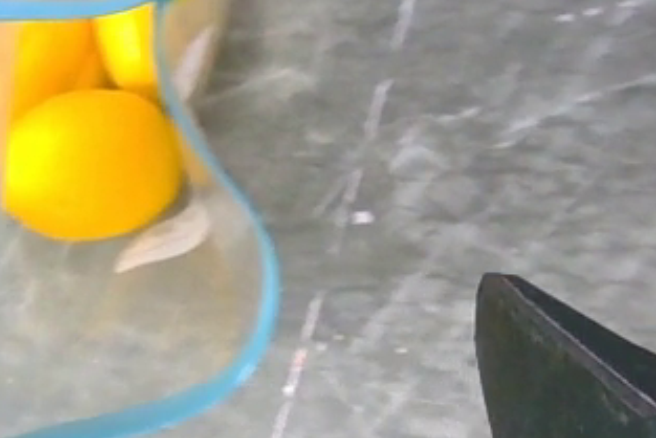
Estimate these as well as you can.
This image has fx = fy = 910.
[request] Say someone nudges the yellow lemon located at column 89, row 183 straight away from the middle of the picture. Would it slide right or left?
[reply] Left.
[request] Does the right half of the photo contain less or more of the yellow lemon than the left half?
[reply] Less.
